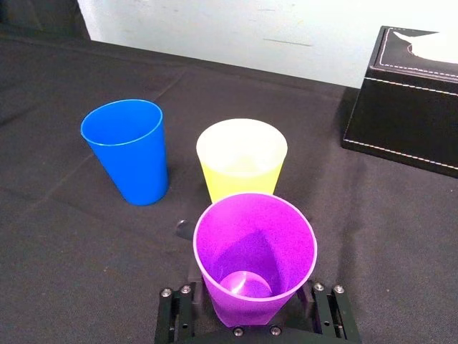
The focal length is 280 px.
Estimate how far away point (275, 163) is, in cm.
20.2
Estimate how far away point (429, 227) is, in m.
0.247
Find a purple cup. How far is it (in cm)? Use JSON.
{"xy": [256, 258], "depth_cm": 19.0}
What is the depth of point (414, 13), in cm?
53.0
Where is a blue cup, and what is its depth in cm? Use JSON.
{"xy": [127, 150], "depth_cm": 21.1}
